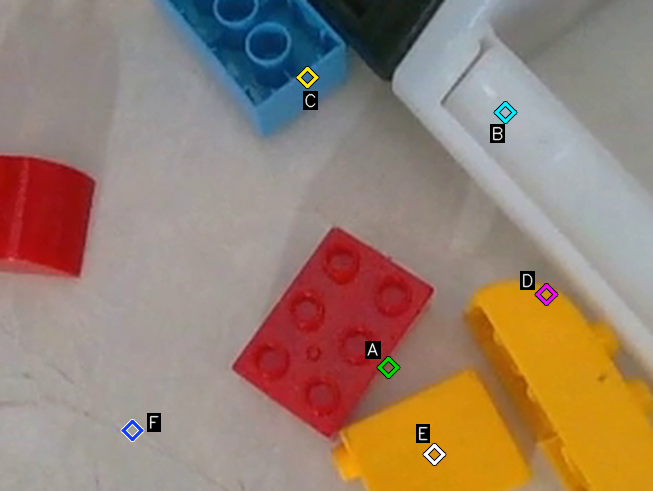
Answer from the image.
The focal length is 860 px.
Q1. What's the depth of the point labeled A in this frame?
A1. about 24.3 cm

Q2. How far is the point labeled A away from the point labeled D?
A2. about 5.0 cm

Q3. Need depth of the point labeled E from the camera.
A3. about 22.0 cm

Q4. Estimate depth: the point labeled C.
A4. about 24.6 cm

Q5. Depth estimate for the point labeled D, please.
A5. about 21.5 cm

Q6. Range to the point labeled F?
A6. about 24.1 cm

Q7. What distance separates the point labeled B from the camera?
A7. about 22.0 cm

